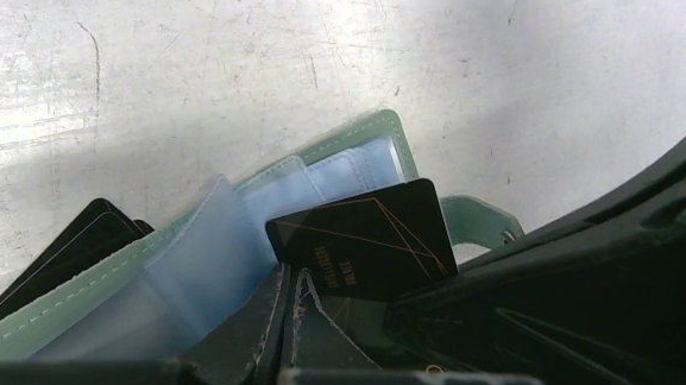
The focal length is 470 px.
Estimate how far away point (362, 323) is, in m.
0.146
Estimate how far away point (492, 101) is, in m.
0.199
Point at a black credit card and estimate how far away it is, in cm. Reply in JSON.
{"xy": [377, 245], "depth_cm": 13.5}
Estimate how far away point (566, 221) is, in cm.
12.2
